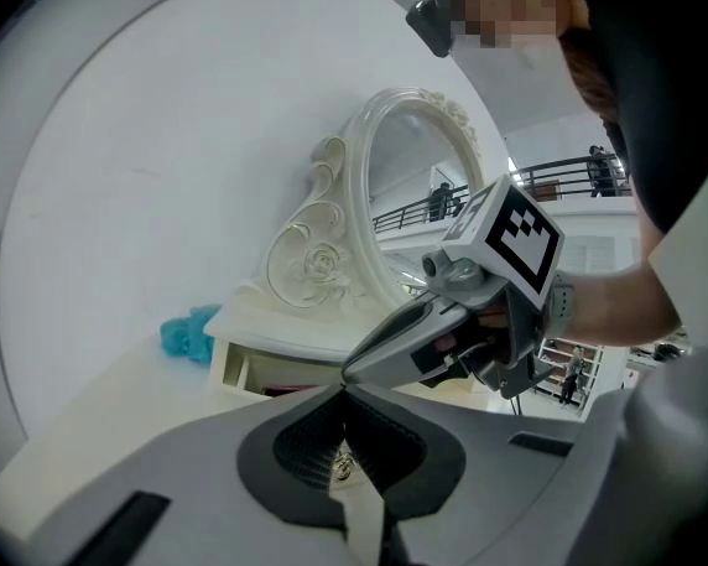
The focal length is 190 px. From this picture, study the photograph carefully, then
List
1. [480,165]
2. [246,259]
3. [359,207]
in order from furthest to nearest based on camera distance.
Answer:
1. [480,165]
2. [359,207]
3. [246,259]

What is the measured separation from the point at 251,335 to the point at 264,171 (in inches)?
11.40

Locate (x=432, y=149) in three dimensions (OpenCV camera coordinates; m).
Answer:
(0.240, -0.405, 0.486)

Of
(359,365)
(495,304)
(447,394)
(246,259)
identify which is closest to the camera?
(495,304)

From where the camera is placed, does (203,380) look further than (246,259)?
No

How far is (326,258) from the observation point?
293mm

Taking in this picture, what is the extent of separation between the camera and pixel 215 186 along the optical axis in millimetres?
250

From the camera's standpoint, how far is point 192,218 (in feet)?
0.772

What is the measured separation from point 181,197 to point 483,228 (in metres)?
0.392

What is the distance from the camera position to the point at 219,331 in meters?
0.139

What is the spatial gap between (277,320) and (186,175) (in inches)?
11.53

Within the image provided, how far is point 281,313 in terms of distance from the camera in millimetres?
275

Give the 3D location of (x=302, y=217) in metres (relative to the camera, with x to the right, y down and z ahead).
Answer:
(-0.081, -0.106, 0.286)

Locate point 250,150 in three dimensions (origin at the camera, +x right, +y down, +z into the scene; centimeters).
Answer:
(-18.1, -24.3, 27.2)

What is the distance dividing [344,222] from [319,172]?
9.5cm

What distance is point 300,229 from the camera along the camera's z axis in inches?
11.09

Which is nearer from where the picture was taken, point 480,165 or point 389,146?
point 389,146

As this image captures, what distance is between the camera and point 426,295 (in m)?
0.175

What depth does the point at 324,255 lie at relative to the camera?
0.960 feet

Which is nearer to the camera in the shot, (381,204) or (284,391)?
(284,391)

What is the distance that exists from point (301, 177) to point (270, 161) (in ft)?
0.211

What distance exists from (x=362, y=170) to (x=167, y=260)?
14.28 inches

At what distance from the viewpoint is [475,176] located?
21.46 inches
